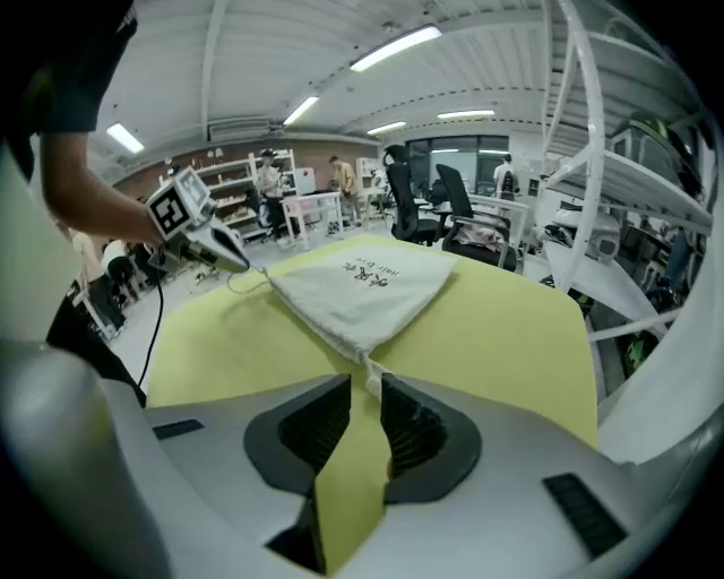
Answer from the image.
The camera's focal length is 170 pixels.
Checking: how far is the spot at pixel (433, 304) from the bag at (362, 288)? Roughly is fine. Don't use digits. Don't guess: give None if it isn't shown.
Five inches
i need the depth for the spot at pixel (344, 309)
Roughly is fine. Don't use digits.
Nine inches
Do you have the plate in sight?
No
